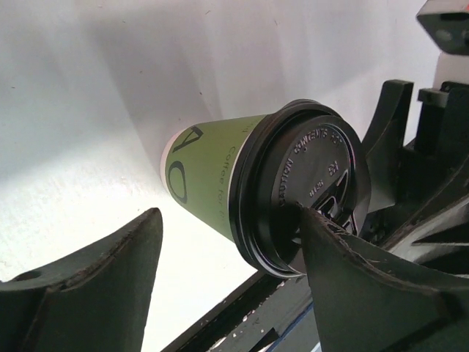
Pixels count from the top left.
Compute the lateral displacement of the green cup from the center of the fingertips. In centimetres, please. -> About 1.0 centimetres to the right.
What is the depth gap between the gripper fingertips and the green cup, along the approach direction only? In centimetres, please. -> About 0.8 centimetres along the axis.
